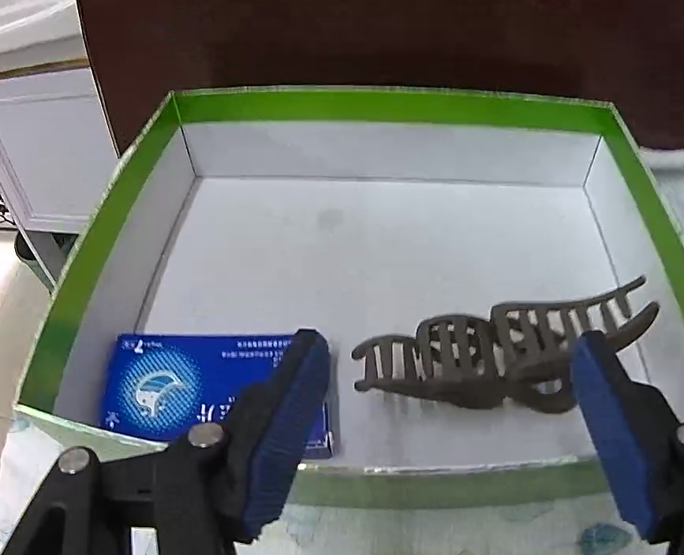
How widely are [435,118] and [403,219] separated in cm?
6.2

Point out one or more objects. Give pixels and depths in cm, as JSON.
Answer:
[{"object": "blue card pack", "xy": [203, 384], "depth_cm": 20.6}]

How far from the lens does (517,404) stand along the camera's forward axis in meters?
0.206

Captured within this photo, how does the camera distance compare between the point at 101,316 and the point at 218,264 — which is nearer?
the point at 101,316

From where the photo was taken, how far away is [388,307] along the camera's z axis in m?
0.247

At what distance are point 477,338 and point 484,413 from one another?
35 mm

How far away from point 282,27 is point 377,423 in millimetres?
225

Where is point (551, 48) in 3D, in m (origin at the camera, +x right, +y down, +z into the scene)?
(0.122, -0.138, 0.248)

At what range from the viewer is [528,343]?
20.0cm

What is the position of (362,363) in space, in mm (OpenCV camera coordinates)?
(9, 41, 228)

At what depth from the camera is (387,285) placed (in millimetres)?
255

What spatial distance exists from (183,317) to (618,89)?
0.298 meters

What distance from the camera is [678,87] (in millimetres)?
247

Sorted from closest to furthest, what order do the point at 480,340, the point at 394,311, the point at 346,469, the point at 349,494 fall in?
the point at 346,469 < the point at 349,494 < the point at 480,340 < the point at 394,311

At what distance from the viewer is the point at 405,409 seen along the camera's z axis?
0.211 meters

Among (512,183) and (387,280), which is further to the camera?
(512,183)

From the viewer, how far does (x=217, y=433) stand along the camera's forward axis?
8.5 centimetres

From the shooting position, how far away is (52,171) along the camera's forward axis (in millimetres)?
657
